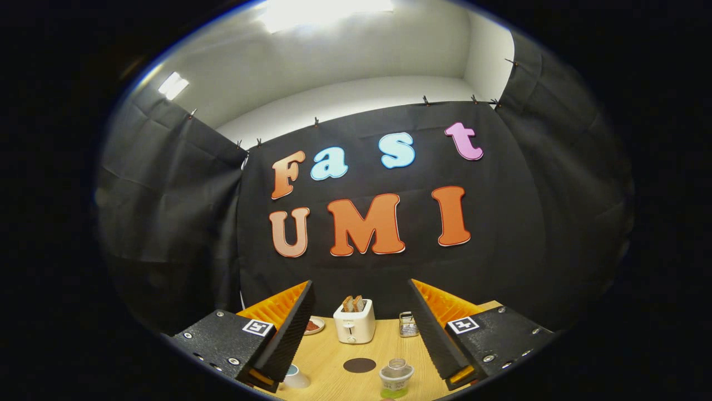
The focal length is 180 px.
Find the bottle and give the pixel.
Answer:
(396, 378)

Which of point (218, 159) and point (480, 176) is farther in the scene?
point (218, 159)

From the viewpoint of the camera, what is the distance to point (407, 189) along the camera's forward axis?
2.600ft

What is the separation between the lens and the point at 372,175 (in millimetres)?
874

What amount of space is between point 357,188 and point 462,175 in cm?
50.8

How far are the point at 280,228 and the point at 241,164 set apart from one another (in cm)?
94.3

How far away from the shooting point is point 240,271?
97.7 cm

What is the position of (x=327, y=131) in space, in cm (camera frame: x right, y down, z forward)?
(-22.6, -60.0, 113.8)

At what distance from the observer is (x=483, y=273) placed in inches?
23.38

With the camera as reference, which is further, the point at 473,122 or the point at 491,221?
the point at 473,122

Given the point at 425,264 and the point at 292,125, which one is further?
the point at 292,125

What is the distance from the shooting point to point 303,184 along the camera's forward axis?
101.5cm

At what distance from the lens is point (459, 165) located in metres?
0.76

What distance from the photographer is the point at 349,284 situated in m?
0.76

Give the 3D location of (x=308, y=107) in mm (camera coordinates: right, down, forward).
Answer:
(-656, -1446, 1921)

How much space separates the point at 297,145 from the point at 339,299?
115.5 centimetres

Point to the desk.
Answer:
[333,356]

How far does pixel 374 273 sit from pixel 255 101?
10.202ft

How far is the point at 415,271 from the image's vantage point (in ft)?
2.25
